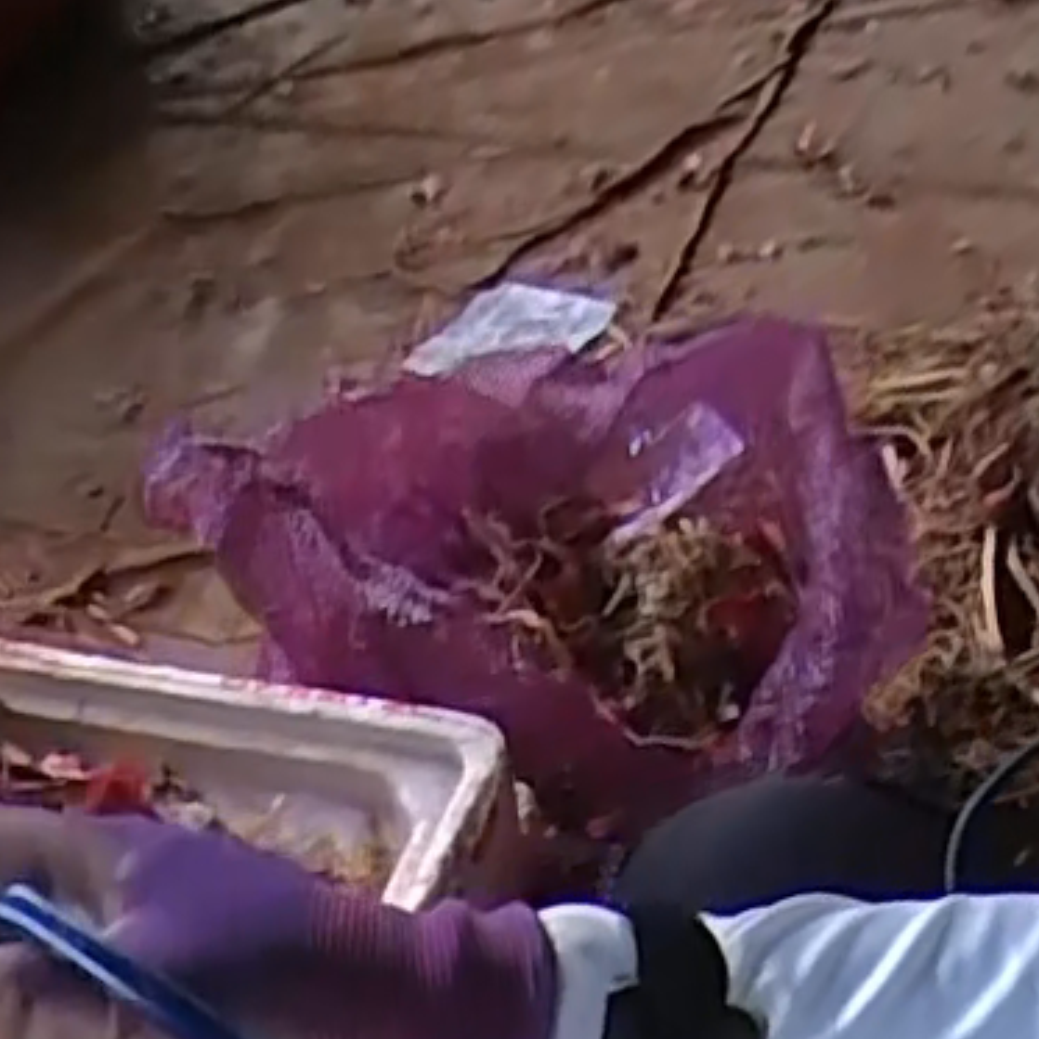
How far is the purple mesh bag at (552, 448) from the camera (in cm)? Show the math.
Edge pixels: (153, 516), (906, 516)
Physical size: about 38.3 cm
Size in the image = 906 - 153 = 753 px
Focal length: about 1560 px
Depth = focal length * physical size / size in the image = 1560 * 38.3 / 753 = 79.3 cm
